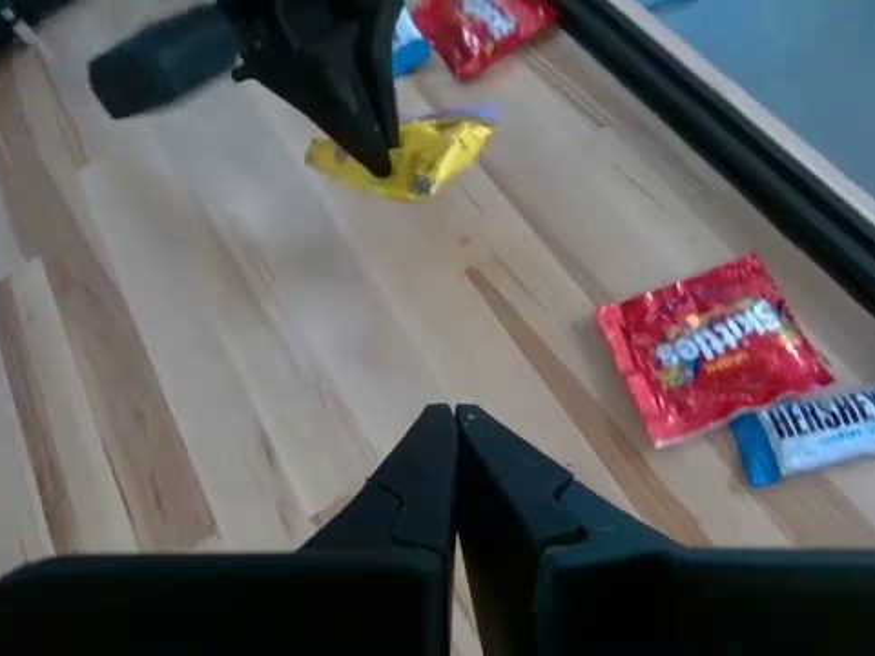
Relative to the red candy pack seen at (713, 348), the yellow candy packet seen at (447, 135) is, in the camera's directions, 0.122 metres left, 0.099 metres up and 0.005 metres forward.
In image terms, the vertical direction the yellow candy packet seen at (447, 135) must move to reach the blue pack seen at (806, 434) is down.
If the yellow candy packet seen at (447, 135) were picked up and set down at the blue pack seen at (806, 434), it would have traveled across the image to the right.
